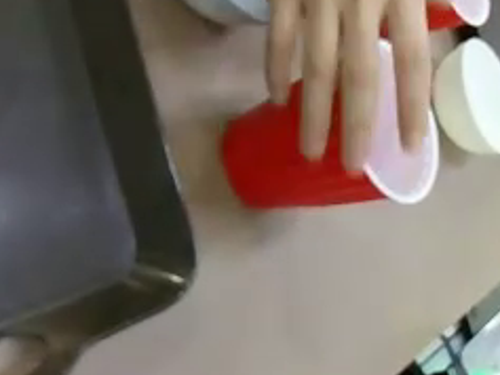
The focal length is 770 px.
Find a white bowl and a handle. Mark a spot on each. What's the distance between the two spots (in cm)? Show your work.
White bowl: at (473, 93), depth ≈ 67.5 cm
Handle: at (47, 359), depth ≈ 33.4 cm
Offset in the image plane ≈ 31.0 cm
Depth offset = 67.5 - 33.4 = 34.1 cm
Total distance = √(offset in the image plane² + depth offset²) = √(31.0² + 34.1²) = 46.1 cm
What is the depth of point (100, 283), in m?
0.376
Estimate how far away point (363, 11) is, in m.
0.370
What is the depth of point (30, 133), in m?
0.360
